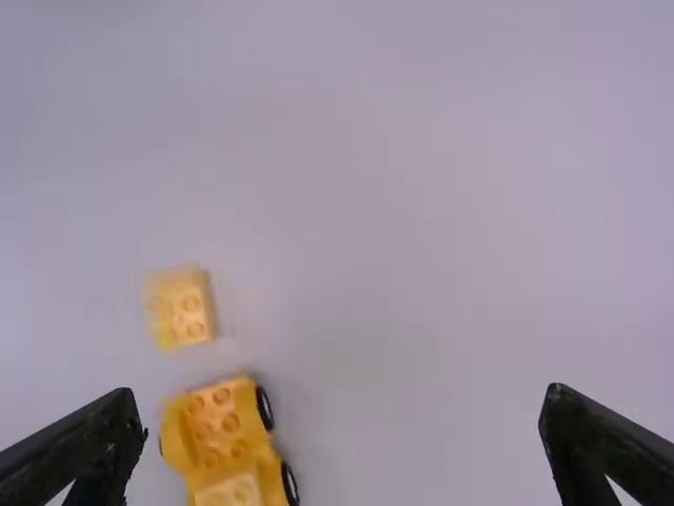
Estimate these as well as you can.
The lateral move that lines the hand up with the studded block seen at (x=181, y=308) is 9.3 cm to the left.
